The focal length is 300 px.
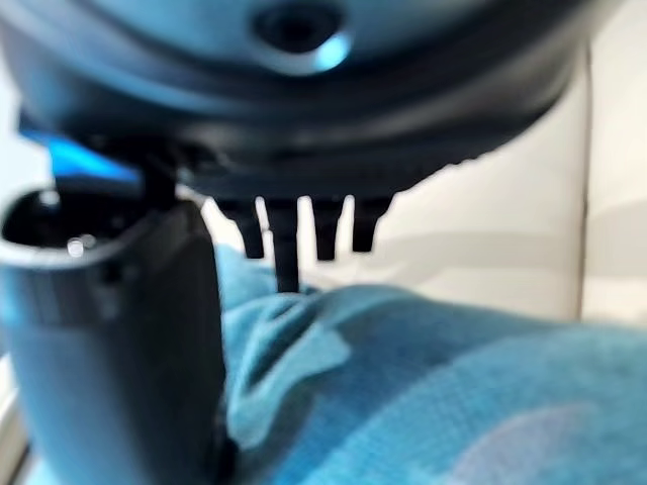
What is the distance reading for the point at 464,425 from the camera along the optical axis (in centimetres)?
6.6

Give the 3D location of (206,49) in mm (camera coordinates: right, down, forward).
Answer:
(-15, -27, 40)

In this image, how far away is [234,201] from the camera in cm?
9.5

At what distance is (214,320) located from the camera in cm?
6.5

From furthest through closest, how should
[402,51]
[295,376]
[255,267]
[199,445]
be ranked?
[255,267] > [295,376] > [199,445] > [402,51]

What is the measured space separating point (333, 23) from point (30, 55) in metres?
0.041

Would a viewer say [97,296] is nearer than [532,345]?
Yes

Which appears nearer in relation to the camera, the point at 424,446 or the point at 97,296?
the point at 97,296

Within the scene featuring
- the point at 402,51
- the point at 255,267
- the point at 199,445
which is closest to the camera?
the point at 402,51

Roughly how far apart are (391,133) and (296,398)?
2.63 inches

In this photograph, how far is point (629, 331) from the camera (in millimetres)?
79

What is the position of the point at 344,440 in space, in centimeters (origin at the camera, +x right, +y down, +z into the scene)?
(0.5, 4.3, 7.1)

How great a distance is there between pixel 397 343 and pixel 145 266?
65mm

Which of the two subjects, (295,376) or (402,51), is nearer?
(402,51)

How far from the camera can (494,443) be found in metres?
0.062

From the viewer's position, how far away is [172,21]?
0.037 metres

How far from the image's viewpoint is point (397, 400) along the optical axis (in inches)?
2.91

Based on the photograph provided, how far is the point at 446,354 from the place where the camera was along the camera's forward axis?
0.262 feet

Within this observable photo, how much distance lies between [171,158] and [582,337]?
0.104m

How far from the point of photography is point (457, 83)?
4.5cm

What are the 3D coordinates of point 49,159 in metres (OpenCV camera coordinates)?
(-0.050, -0.017, 0.056)

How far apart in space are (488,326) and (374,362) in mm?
33

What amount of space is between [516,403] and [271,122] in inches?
3.01
